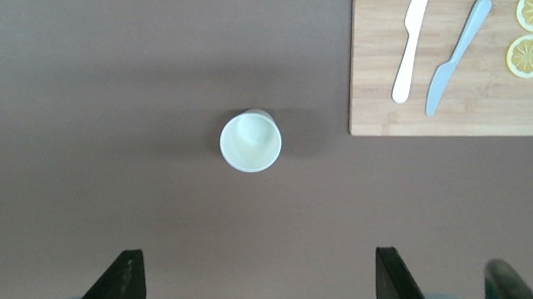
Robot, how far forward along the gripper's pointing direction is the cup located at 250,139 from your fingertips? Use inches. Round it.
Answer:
Looks like 16 inches.
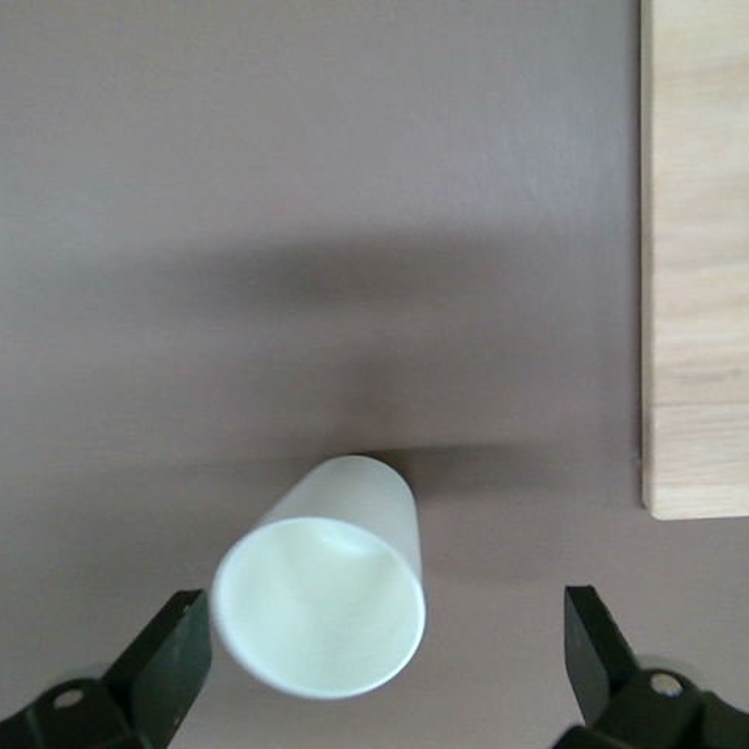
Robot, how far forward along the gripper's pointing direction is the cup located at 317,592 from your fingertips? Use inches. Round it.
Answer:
Looks like 4 inches.
